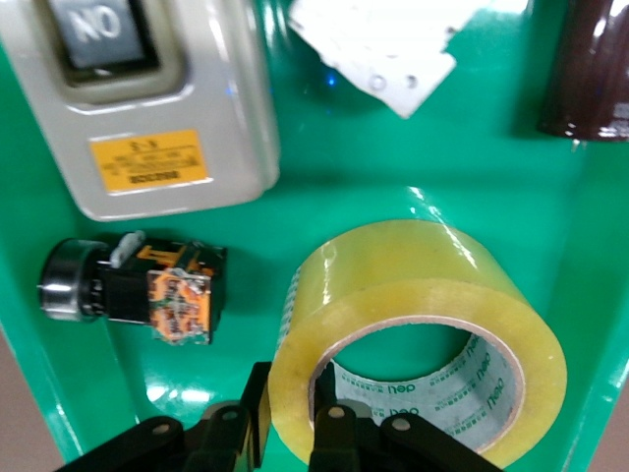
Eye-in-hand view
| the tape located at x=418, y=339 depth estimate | 7.5 inches |
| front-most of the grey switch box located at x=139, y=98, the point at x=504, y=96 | the grey switch box located at x=139, y=98 |
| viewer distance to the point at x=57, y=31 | 3.5 inches |
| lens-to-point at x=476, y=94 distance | 5.5 inches |
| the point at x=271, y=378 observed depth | 5.4 inches |
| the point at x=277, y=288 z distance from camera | 7.1 inches |
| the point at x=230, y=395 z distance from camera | 8.3 inches |
